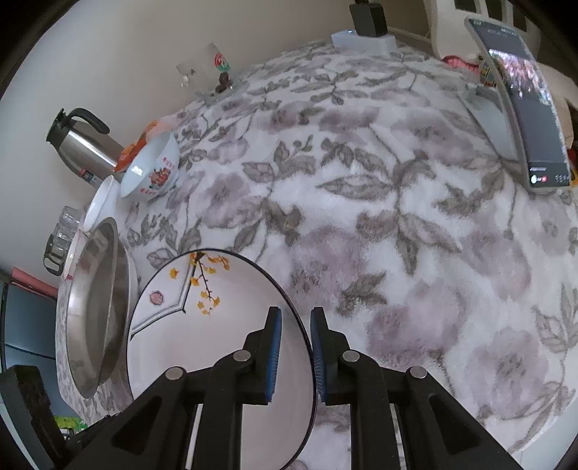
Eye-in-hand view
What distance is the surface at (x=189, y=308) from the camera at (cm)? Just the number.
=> 16.7
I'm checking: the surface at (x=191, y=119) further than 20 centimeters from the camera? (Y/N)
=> Y
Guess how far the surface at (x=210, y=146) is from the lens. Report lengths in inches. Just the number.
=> 10.3
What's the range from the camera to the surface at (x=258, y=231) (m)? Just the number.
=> 0.178
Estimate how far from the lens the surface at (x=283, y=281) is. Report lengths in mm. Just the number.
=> 155
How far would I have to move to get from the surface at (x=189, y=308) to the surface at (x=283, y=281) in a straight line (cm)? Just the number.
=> 8.5
